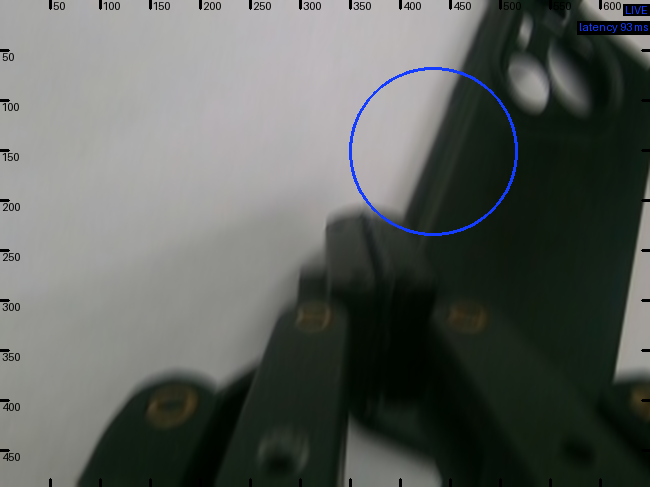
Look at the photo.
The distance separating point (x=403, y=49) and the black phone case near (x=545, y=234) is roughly 7.2 centimetres.
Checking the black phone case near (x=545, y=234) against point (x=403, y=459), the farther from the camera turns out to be the black phone case near (x=545, y=234).
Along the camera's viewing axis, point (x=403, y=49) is 14.0 centimetres out.
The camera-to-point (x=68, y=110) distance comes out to 10.0 centimetres.
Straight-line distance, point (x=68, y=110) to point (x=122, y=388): 6.4 centimetres.
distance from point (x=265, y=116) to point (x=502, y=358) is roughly 8.5 centimetres
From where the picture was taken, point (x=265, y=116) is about 11.7 centimetres away.
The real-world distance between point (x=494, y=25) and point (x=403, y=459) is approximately 13.8 centimetres.
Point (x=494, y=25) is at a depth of 14.8 centimetres.
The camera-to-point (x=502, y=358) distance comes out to 6.3 centimetres.
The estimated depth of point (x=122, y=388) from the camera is 9.2 centimetres.
